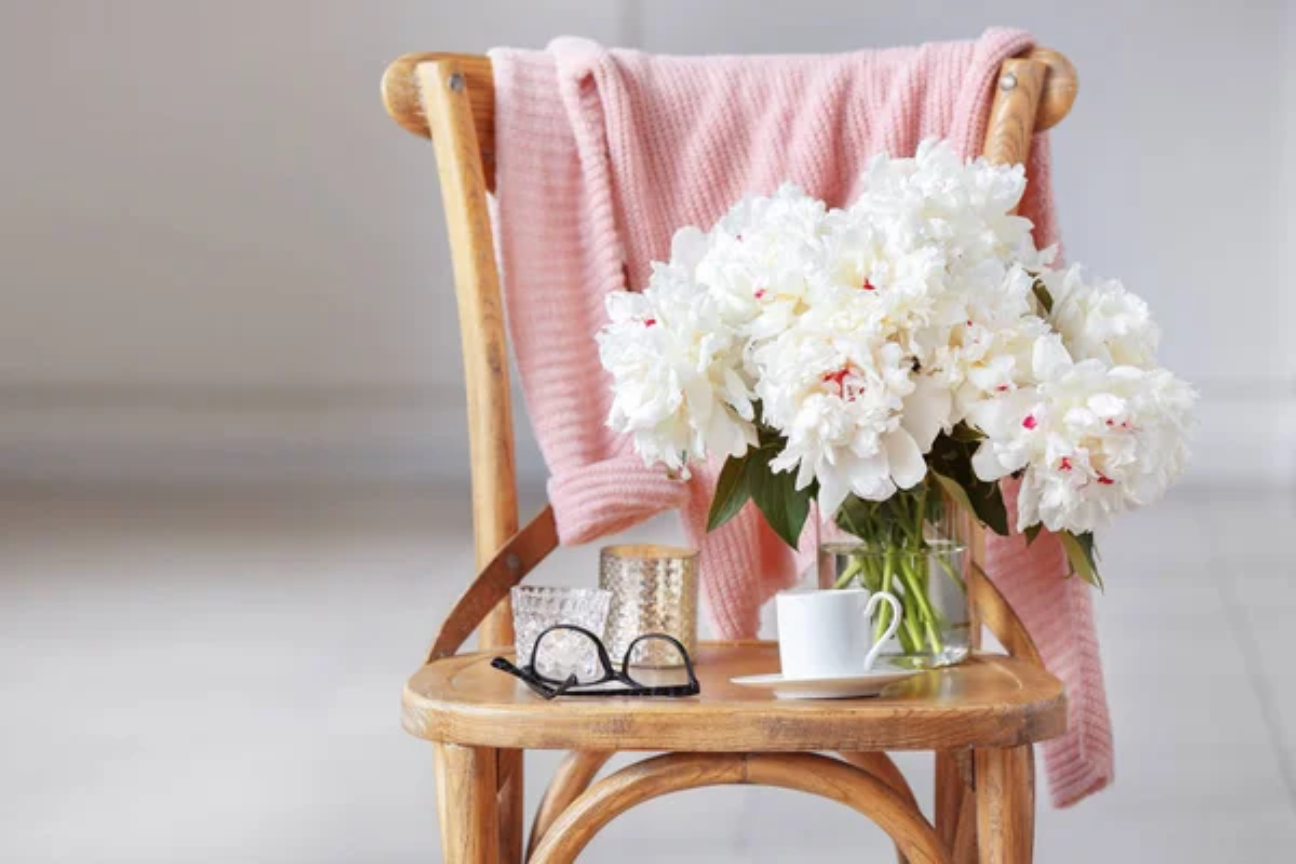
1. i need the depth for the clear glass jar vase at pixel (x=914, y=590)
5.6 feet
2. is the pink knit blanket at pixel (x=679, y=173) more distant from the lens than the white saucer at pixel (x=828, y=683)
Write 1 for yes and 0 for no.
1
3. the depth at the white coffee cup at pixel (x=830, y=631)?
5.2 feet
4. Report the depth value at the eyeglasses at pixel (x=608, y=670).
5.2 feet
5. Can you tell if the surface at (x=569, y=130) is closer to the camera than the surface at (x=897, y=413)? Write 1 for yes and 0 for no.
0
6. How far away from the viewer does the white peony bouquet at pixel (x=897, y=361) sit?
5.1 feet
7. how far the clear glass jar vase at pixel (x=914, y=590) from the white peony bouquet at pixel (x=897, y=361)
0.7 feet
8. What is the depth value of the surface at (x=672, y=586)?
5.8 feet
